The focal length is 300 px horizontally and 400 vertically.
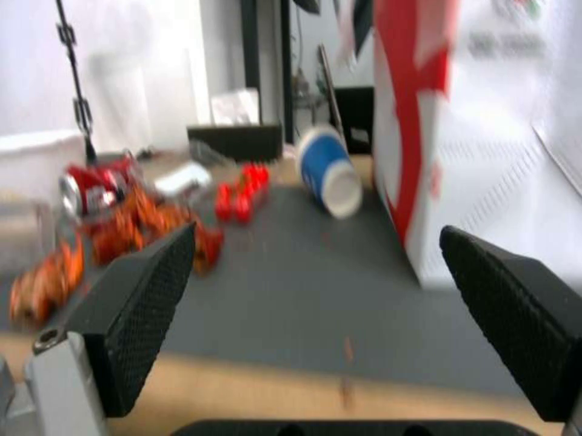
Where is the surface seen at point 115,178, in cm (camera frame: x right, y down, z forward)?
(-31.9, -5.8, 52.9)

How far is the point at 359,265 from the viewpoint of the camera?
0.322 metres

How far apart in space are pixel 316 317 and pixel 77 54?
1015 millimetres

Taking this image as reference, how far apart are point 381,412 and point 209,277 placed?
0.202 meters

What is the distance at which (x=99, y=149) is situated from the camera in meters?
0.944

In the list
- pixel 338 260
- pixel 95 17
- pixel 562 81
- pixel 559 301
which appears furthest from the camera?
pixel 95 17

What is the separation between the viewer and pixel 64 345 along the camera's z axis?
63mm

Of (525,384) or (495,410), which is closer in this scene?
(525,384)

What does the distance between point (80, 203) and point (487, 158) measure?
0.564 m

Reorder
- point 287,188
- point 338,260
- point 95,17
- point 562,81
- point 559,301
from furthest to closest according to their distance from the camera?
1. point 95,17
2. point 287,188
3. point 338,260
4. point 562,81
5. point 559,301

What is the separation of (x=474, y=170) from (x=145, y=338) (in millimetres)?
267

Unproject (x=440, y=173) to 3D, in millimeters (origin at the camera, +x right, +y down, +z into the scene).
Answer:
(128, -31, 252)

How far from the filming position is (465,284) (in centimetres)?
10.4

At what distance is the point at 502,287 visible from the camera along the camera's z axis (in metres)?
0.086

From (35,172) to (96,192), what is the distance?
0.089 metres

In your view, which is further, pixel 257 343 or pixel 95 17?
pixel 95 17

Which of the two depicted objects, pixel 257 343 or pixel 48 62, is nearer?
pixel 257 343

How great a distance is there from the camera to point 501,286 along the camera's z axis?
0.087 meters

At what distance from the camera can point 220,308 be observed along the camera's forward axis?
0.271 m

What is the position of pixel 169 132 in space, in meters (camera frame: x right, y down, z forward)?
(-0.354, -0.192, 0.847)

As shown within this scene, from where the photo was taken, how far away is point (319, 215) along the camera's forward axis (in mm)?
445

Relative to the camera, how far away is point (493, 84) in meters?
0.234

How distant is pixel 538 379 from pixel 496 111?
8.58 inches
